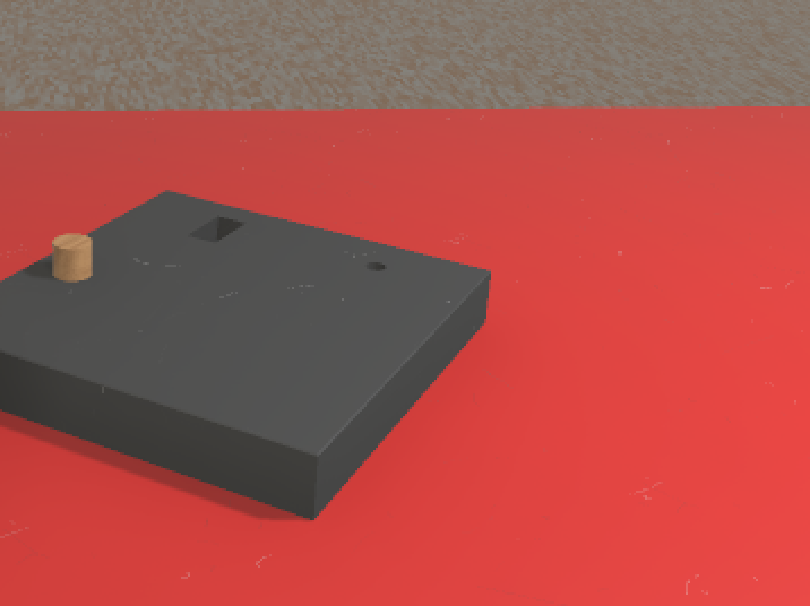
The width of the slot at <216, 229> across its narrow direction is 0.013m.
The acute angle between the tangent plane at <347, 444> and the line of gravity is 1 degree.
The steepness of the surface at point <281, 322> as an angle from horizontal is 0 degrees.
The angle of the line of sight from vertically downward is 64 degrees.
